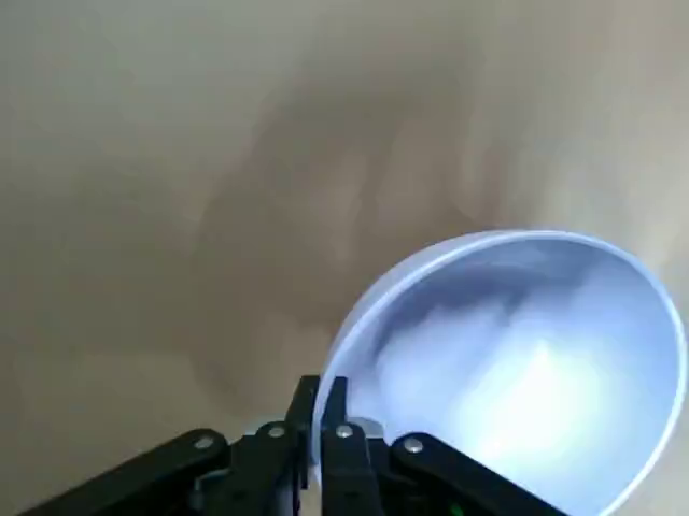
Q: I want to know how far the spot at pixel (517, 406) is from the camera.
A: 18.8 centimetres
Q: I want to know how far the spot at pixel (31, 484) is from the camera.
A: 17.4 centimetres
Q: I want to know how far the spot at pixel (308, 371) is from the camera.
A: 19.1 centimetres
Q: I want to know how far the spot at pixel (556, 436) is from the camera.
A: 18.0 centimetres
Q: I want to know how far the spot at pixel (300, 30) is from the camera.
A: 15.3 centimetres
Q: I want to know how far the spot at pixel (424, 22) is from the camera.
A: 16.3 centimetres
